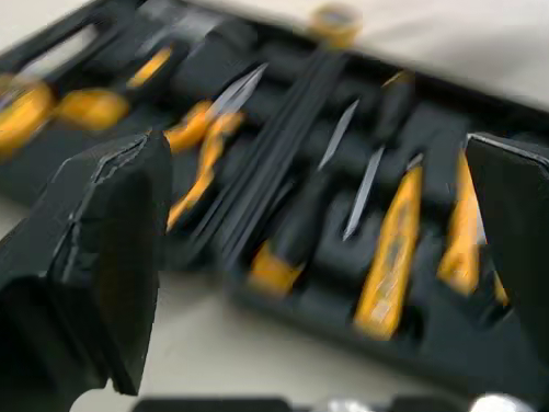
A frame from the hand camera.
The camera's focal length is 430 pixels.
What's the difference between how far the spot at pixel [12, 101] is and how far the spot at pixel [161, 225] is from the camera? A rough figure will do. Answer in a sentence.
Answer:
The camera's distance to the spot at pixel [12, 101] is greater than its distance to the spot at pixel [161, 225] by 0.16 m.
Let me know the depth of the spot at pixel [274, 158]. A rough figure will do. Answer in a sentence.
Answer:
The distance between the camera and the spot at pixel [274, 158] comes out to 0.25 m.
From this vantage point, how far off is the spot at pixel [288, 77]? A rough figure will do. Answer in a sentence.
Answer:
Seen from the camera, the spot at pixel [288, 77] lies at a depth of 0.29 m.
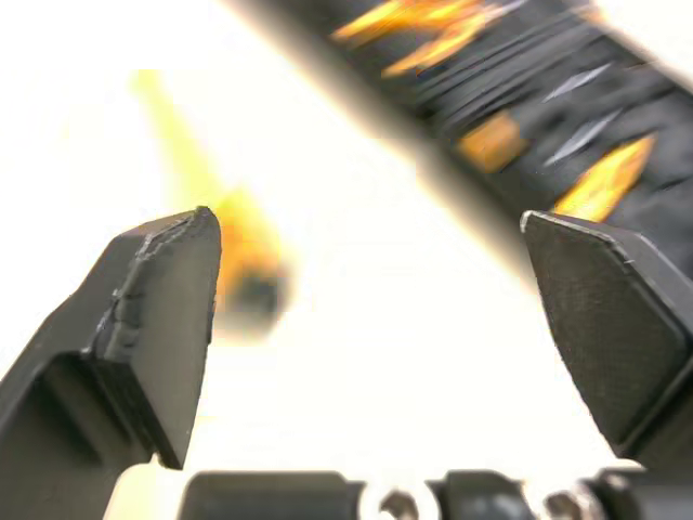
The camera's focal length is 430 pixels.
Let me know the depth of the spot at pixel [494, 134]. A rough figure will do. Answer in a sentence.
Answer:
The distance between the camera and the spot at pixel [494, 134] comes out to 0.23 m.
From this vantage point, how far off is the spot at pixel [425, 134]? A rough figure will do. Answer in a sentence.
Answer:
Seen from the camera, the spot at pixel [425, 134] lies at a depth of 0.23 m.
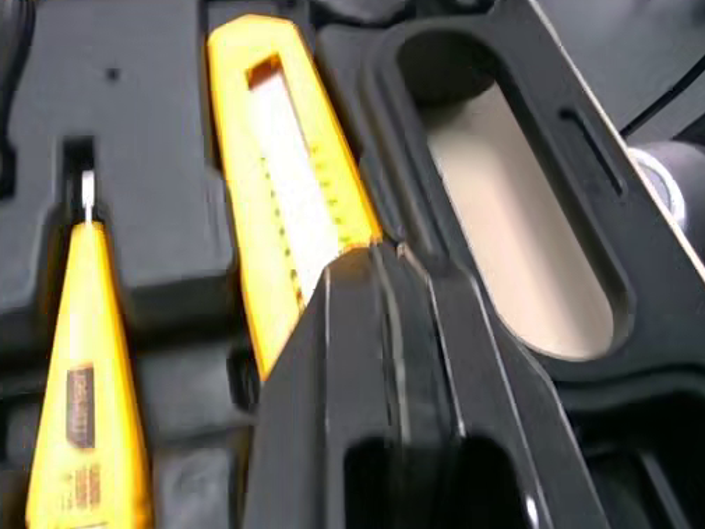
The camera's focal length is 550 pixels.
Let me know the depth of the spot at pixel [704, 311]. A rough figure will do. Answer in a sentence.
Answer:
The distance between the camera and the spot at pixel [704, 311] comes out to 0.11 m.
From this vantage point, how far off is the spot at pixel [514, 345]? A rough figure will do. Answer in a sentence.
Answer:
Seen from the camera, the spot at pixel [514, 345] lies at a depth of 0.07 m.
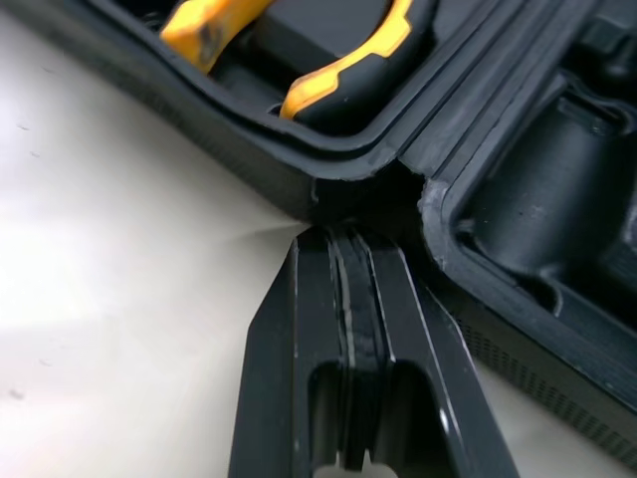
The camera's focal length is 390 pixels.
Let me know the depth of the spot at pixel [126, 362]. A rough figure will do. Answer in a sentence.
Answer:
The distance between the camera and the spot at pixel [126, 362] comes out to 0.08 m.
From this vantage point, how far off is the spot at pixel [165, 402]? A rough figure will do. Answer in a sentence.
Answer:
Seen from the camera, the spot at pixel [165, 402] lies at a depth of 0.08 m.
